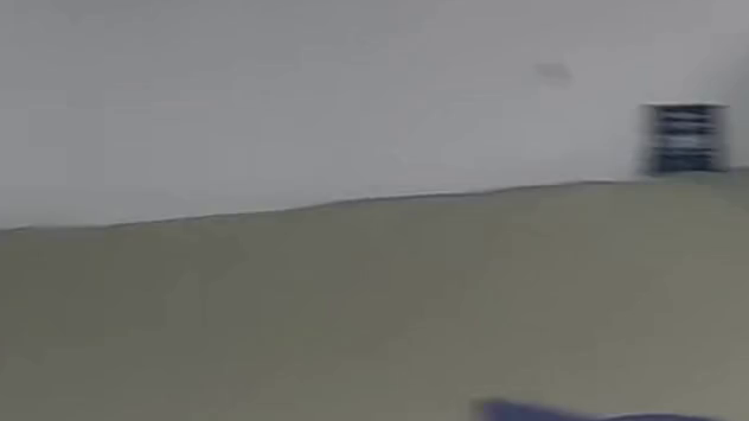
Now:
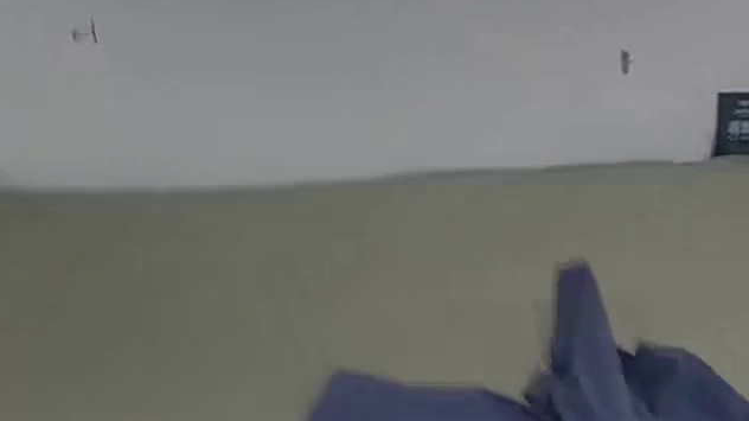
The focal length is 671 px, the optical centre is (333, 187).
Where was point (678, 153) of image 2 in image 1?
[614, 172]
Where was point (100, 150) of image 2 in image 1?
out of view
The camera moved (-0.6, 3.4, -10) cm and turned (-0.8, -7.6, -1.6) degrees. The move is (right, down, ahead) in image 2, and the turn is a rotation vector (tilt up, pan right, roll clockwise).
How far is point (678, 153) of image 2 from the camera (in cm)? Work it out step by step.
Match in image 1: (614, 172)
Lens distortion: too large to triangulate
Depth ≈ 123.6 cm
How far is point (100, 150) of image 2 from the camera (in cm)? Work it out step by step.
Match in image 1: out of view, so can't triangulate
Depth ≈ 117.3 cm
